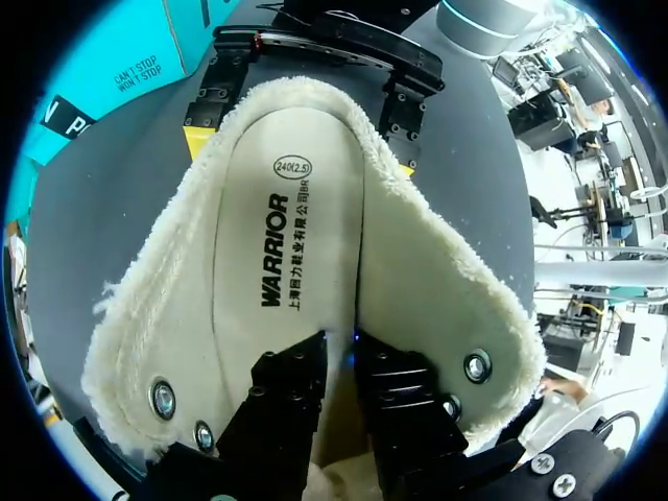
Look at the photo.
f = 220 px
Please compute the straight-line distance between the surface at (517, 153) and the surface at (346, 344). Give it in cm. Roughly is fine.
About 30 centimetres
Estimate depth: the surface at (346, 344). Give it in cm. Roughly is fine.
About 10 centimetres
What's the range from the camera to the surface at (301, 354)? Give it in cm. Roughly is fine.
About 8 centimetres
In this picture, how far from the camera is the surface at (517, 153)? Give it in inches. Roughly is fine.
About 7 inches
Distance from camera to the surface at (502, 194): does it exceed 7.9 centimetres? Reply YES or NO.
YES
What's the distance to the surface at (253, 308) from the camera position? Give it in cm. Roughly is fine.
About 9 centimetres
